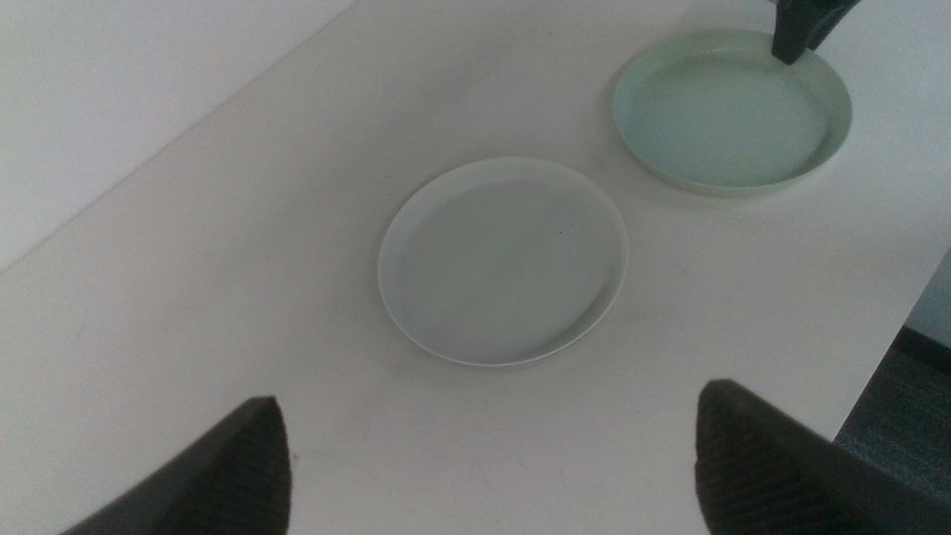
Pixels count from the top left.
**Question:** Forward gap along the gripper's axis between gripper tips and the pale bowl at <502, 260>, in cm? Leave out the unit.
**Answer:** 39.3

